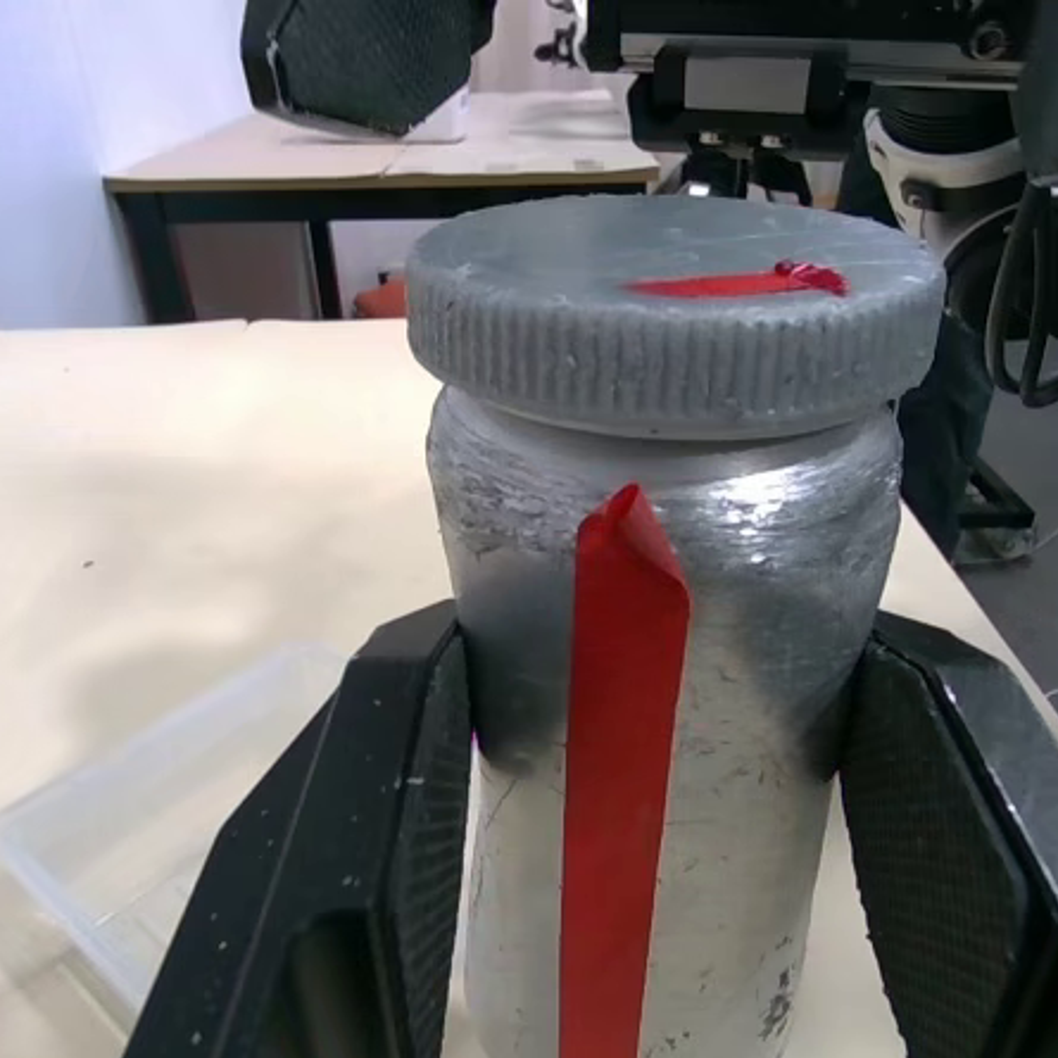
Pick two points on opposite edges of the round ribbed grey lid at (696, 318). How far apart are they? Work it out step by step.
True size: about 4.2 cm
Edges: (408, 311), (938, 324)
Apparent size = sqrt((938 - 408)^2 + (324 - 311)^2) = 530 px
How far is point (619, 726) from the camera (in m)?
0.079
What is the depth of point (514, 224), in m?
0.087
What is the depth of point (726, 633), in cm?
7.5
